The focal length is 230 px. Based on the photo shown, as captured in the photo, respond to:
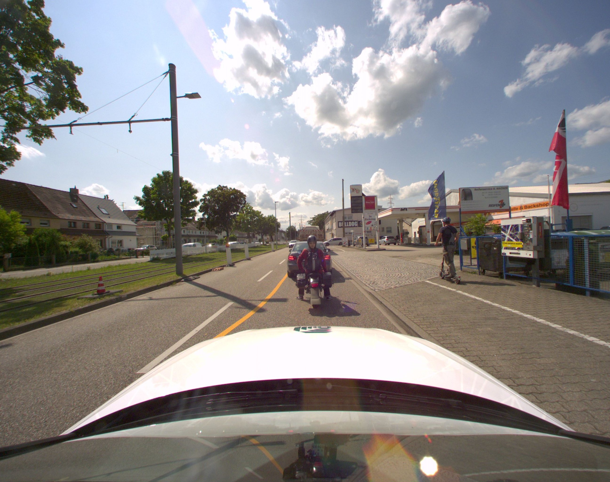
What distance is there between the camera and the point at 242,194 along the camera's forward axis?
1726 inches

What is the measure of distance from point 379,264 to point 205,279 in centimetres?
860

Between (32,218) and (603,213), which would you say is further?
(32,218)

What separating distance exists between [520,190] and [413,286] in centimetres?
2944

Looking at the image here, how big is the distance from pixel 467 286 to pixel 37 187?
50.1 metres

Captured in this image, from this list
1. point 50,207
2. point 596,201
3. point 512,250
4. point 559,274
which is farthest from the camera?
point 50,207

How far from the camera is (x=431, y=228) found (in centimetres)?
4243

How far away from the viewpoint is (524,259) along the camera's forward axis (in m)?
5.97

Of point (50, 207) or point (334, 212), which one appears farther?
point (334, 212)

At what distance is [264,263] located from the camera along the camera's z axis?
1557 cm

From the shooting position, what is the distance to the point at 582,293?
4.96m

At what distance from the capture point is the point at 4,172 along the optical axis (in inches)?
467

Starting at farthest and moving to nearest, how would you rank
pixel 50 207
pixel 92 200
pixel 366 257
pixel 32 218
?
pixel 92 200, pixel 50 207, pixel 32 218, pixel 366 257

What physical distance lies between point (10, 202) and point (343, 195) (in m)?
42.4

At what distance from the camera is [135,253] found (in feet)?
99.3

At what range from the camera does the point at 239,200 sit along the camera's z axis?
46.4m

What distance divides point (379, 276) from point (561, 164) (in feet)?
27.5

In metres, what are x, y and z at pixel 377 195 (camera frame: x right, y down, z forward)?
(7.74, -4.98, 26.00)

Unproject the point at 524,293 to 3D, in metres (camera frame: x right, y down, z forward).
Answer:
(4.86, 1.21, 5.14)

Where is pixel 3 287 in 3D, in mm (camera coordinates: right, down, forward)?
(-12977, 2014, 9698)

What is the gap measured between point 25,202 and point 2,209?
3.29 metres

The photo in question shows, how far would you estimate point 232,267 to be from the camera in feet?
47.2
